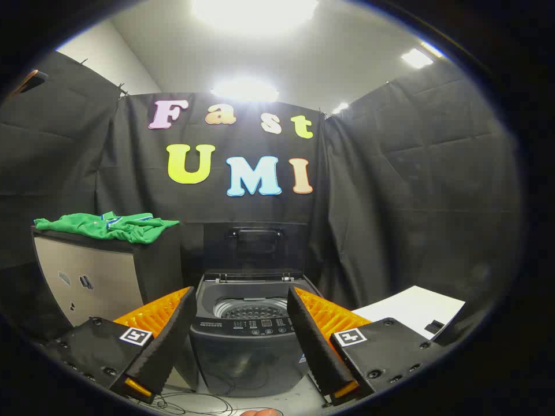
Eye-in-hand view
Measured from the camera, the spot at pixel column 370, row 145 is 109 cm away.
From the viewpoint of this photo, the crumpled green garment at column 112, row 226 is 26 cm away.
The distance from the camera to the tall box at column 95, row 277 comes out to 26 cm.
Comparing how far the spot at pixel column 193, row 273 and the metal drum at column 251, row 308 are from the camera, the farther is the spot at pixel column 193, row 273.
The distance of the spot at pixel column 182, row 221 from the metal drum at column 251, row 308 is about 73 cm.
